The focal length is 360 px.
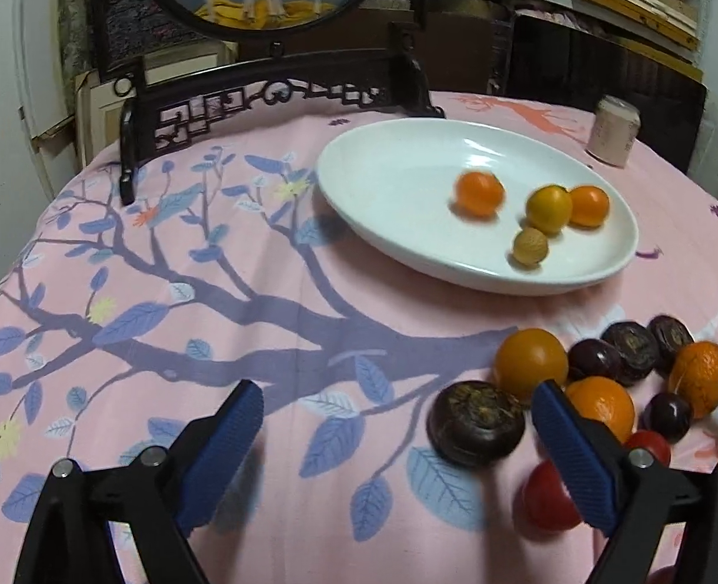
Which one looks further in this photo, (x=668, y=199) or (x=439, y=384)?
(x=668, y=199)

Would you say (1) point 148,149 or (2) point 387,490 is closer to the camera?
(2) point 387,490

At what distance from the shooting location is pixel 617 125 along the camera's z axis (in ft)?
1.135

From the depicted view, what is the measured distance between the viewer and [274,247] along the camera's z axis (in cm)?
23.6

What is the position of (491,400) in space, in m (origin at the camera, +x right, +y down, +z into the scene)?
(0.054, 0.045, 0.138)

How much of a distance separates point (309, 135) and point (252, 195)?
143mm

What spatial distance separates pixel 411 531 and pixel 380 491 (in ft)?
0.070

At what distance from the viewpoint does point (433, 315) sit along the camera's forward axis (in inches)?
7.83

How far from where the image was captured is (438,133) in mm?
342

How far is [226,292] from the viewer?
0.686 feet

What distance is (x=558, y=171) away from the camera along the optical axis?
0.304 meters

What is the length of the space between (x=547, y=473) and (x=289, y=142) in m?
0.379

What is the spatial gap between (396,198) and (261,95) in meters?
0.234

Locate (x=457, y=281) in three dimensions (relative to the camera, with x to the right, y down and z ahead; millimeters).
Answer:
(51, -6, 184)

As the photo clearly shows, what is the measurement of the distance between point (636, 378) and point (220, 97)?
0.457 meters

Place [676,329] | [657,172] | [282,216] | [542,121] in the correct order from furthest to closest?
[542,121] → [657,172] → [282,216] → [676,329]

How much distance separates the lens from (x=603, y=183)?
0.873 ft

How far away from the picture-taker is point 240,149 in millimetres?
352

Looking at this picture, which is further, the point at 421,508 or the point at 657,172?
the point at 657,172

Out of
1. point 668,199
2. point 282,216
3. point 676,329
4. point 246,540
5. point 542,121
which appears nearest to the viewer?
point 246,540

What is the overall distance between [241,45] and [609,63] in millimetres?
1222

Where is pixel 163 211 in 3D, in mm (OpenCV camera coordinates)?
(-173, -69, 278)

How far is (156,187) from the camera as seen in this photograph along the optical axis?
31.2 cm
